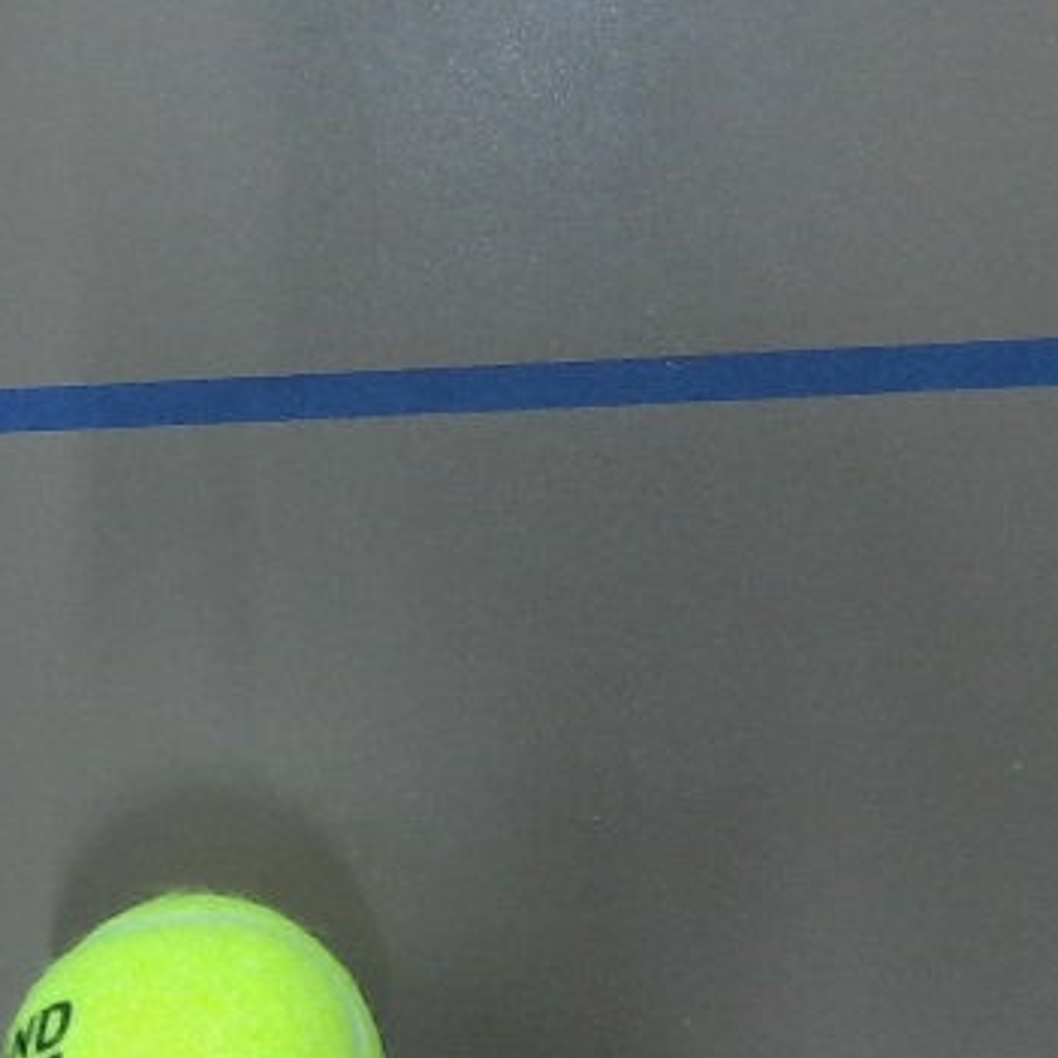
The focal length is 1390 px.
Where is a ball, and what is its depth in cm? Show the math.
Location: (197, 1032)
Edge pixels: (16, 1023), (372, 1023)
Apparent span = 372 - 16 = 356 px
Actual span ≈ 6.2 cm
Depth = focal length * actual span / apparent span = 1390 * 6.2 / 356 = 24.2 cm
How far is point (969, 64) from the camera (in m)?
0.305
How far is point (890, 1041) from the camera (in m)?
0.274
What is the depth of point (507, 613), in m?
0.295
